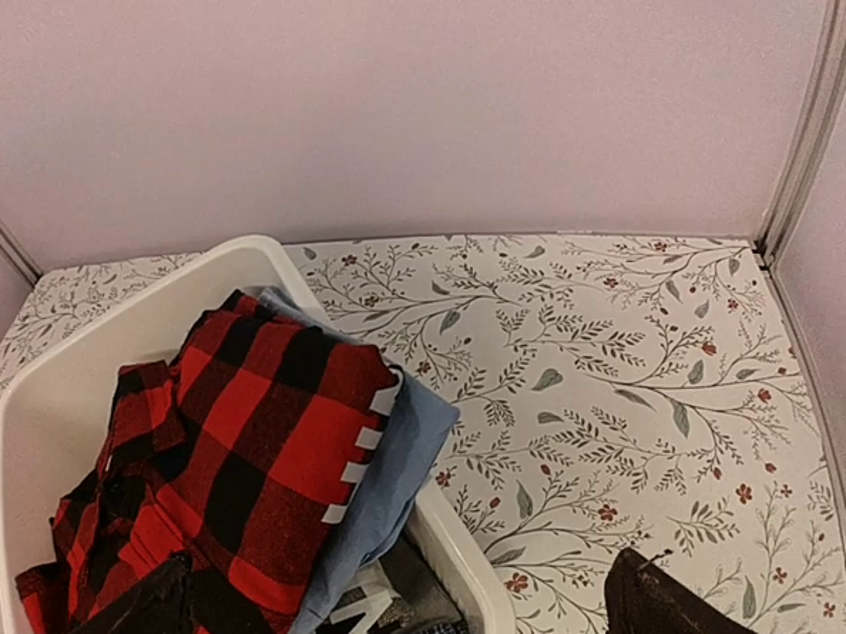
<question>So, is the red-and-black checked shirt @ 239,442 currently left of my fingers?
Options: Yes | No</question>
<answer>Yes</answer>
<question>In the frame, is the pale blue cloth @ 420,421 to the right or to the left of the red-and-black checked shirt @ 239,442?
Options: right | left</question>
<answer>right</answer>
